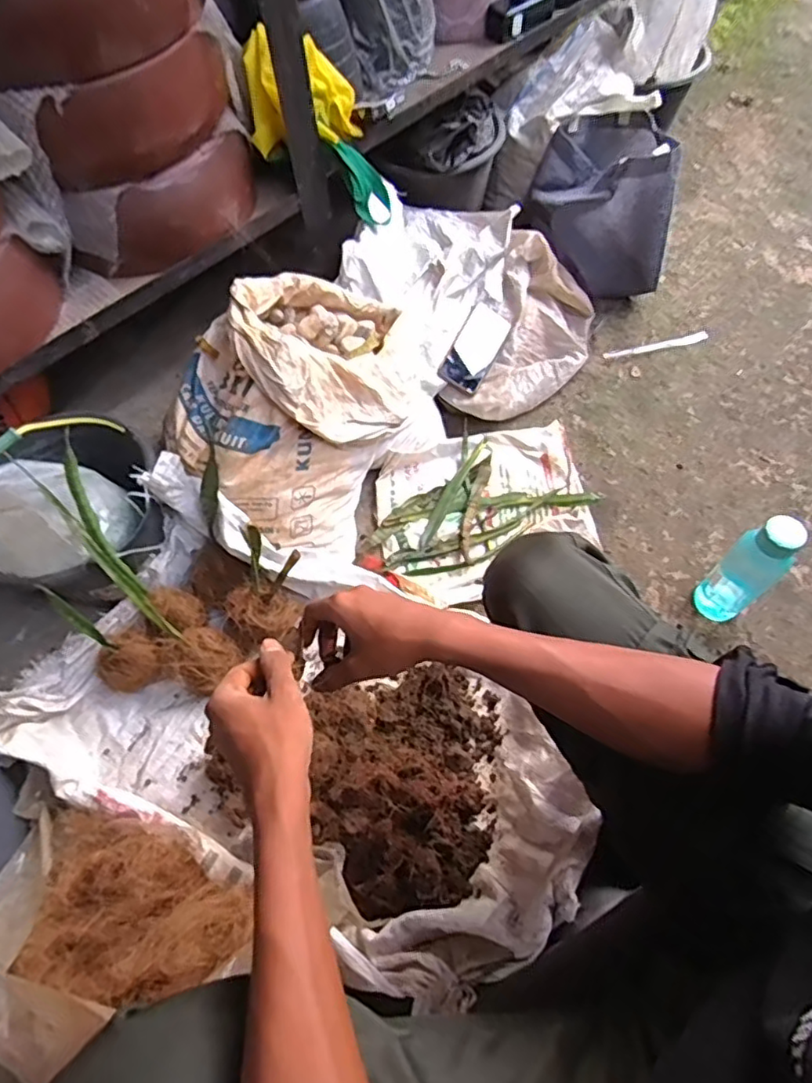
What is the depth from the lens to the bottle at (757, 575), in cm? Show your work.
Edge pixels: (796, 518), (705, 619)
Actual span across the line of sight ≈ 18.6 cm
Span in the image = √((796 - 705)² + (619 - 518)²) = 136 px
Focal length ≈ 600 px
Distance from the camera = focal length × actual span / span in the image = 600 × 18.6 / 136 = 82.1 cm
